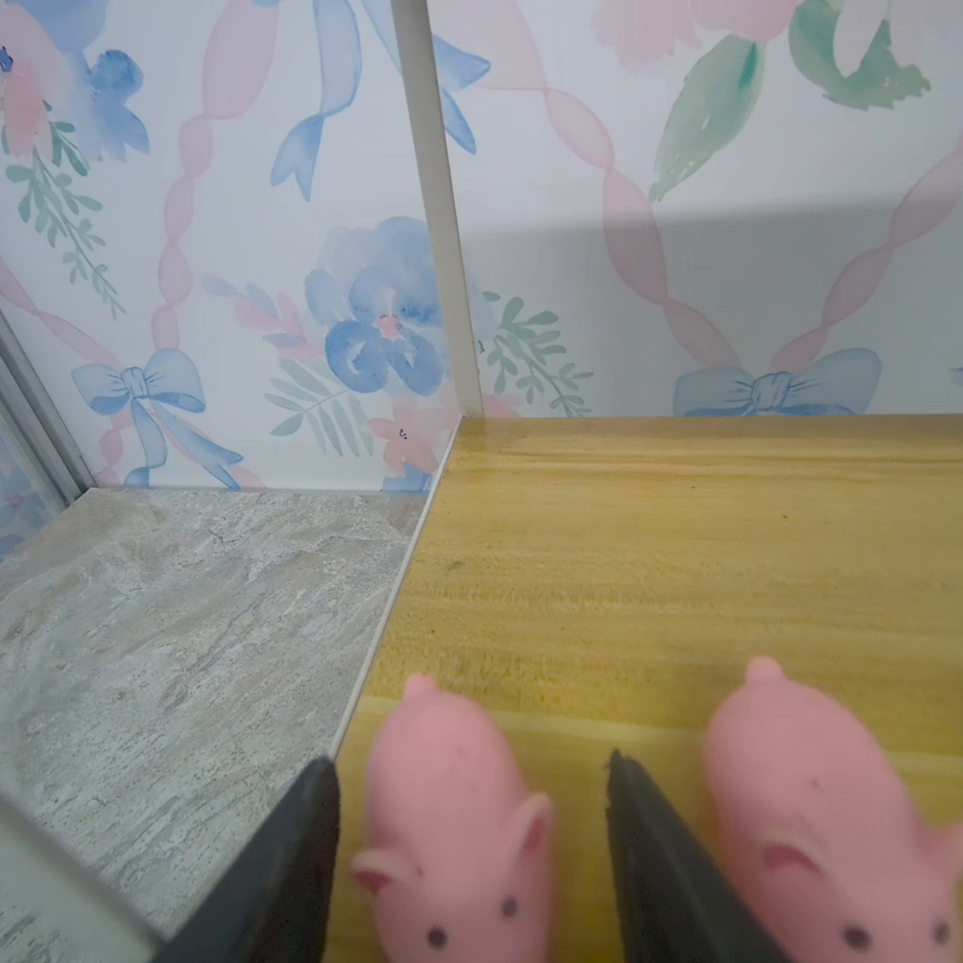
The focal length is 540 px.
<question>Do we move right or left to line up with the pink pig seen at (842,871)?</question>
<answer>right</answer>
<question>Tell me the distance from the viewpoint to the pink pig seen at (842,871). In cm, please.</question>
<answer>7.7</answer>
